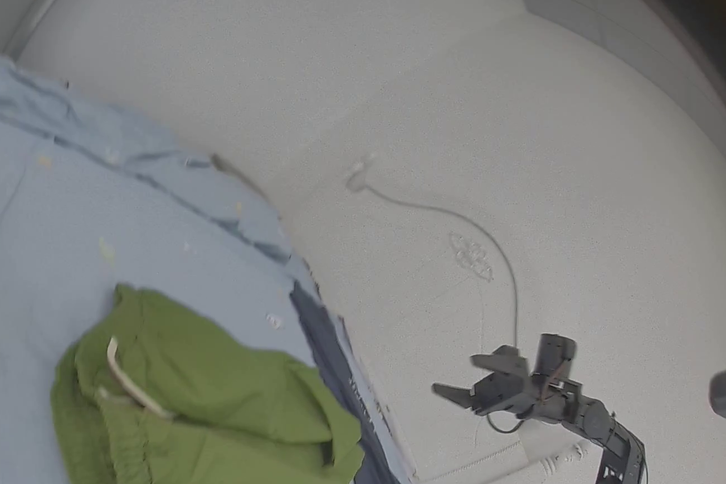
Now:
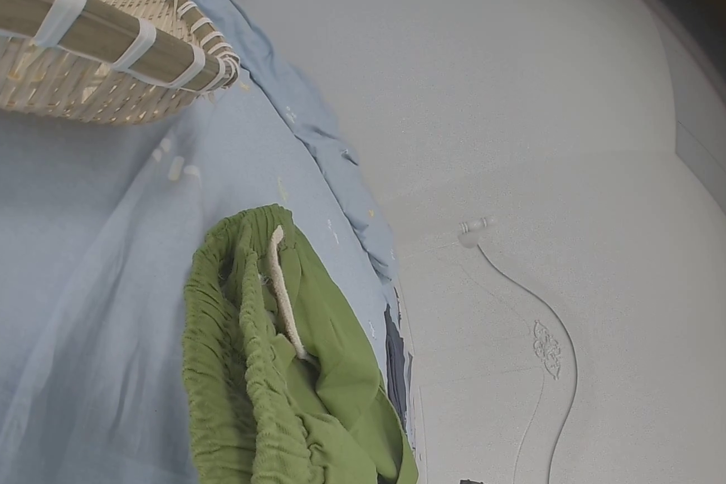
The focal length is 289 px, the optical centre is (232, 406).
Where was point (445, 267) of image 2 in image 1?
[344, 218]
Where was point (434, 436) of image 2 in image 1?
[393, 386]
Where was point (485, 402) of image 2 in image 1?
[430, 333]
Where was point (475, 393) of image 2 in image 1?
[417, 328]
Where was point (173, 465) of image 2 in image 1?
out of view
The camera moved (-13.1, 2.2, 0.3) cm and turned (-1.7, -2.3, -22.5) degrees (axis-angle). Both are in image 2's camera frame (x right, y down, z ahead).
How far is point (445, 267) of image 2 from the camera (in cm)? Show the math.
Same point in image 1: (344, 218)
Lens distortion: too large to triangulate
Depth ≈ 102.7 cm
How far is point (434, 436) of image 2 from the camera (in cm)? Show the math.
Same point in image 1: (393, 386)
Lens distortion: too large to triangulate
Depth ≈ 89.0 cm
